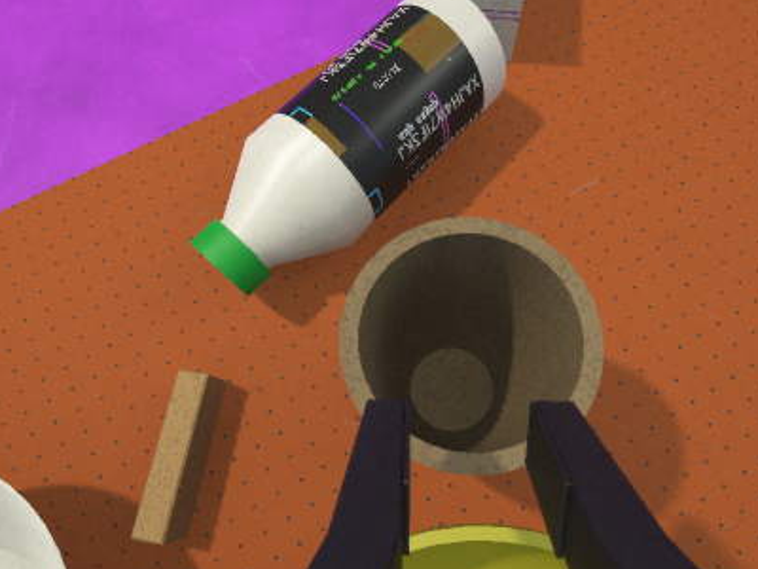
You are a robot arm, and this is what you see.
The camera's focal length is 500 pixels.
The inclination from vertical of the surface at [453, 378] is 90 degrees.
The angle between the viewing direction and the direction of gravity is 20 degrees.
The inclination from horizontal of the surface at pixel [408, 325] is 83 degrees.
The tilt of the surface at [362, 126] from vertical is 64 degrees.
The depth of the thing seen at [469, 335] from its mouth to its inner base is 9.0cm.
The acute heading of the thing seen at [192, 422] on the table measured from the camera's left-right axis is 81 degrees.
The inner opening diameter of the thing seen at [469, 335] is 5.2cm.
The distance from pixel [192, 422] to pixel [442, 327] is 9.9cm.
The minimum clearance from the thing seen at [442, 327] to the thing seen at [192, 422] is 6.7cm.
